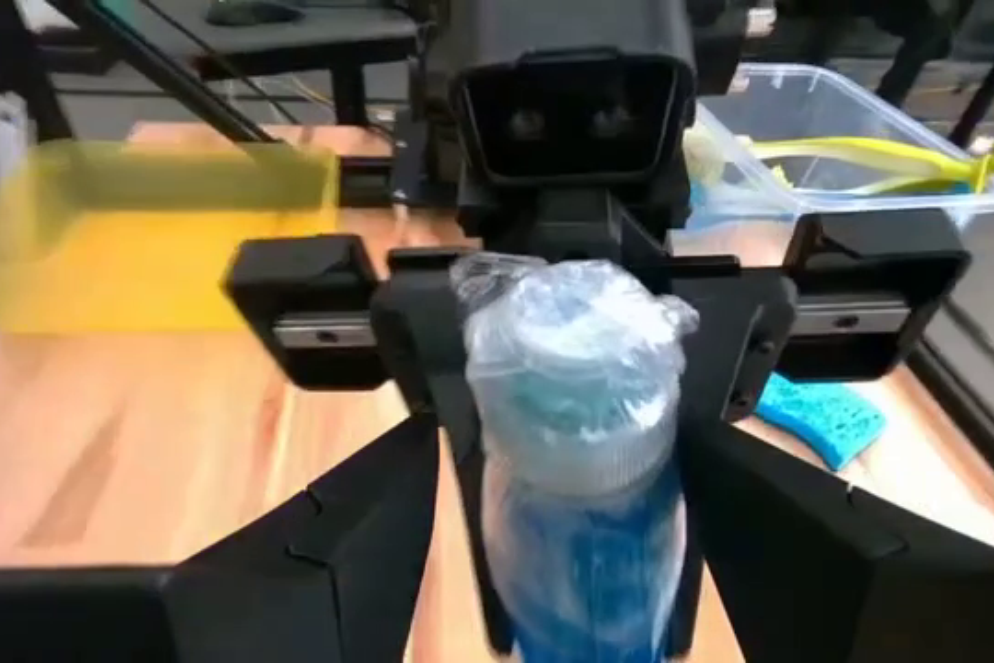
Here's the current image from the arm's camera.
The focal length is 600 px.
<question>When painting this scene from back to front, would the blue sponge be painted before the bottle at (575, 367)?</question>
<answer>Yes.</answer>
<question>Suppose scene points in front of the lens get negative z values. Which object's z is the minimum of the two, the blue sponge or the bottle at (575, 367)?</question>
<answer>The blue sponge.</answer>
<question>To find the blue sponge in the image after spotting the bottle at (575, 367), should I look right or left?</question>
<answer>Right.</answer>
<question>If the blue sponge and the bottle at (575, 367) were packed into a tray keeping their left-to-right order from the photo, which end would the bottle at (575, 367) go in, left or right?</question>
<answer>Left.</answer>
